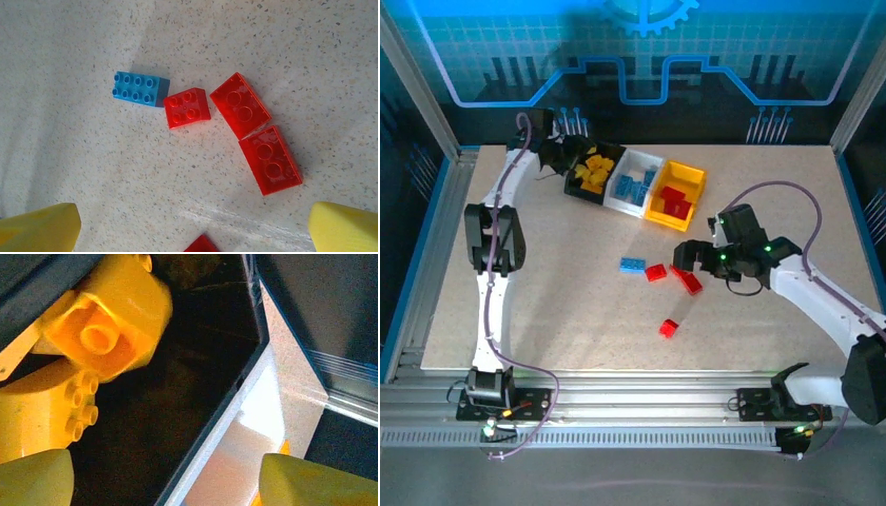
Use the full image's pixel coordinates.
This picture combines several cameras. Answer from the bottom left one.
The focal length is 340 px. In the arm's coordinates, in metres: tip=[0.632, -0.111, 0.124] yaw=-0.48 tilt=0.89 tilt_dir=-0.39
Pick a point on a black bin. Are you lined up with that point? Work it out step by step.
Black bin: at (13, 284)
Spot straight below the gripper: (33, 389)
Offset right in the picture ≈ -0.019 m
Offset up in the picture ≈ 0.050 m
Picture right, in the arm's axes = (cos(yaw), sin(yaw)) = (cos(-0.48), sin(-0.48)) = (0.887, -0.462)
Picture up, in the arm's axes = (-sin(yaw), cos(yaw)) = (0.462, 0.887)
Move = offset right × picture right + offset up × picture up = -0.019 × (0.887, -0.462) + 0.050 × (0.462, 0.887) = (0.006, 0.053) m
Target = tip + move = (0.632, -0.111) + (0.006, 0.053) = (0.638, -0.058) m
Distance to move = √(0.006² + 0.053²) = 0.053 m
Lined up (within 0.02 m)? 0.053 ≥ 0.02, so no
